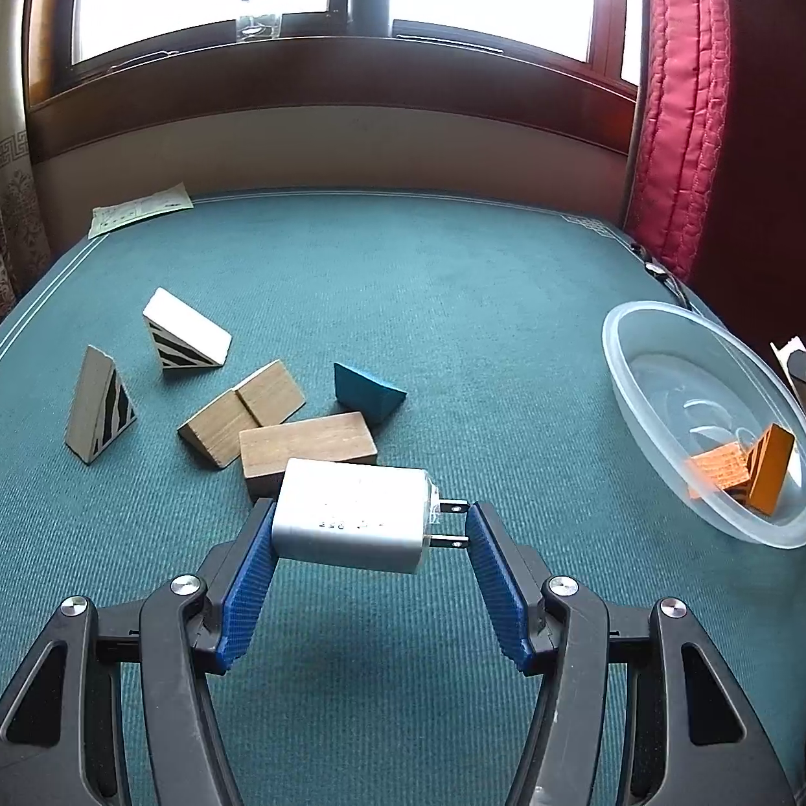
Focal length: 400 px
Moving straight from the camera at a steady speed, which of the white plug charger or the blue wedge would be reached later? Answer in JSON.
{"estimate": "the blue wedge"}

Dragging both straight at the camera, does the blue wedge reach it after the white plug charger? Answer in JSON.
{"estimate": "yes"}

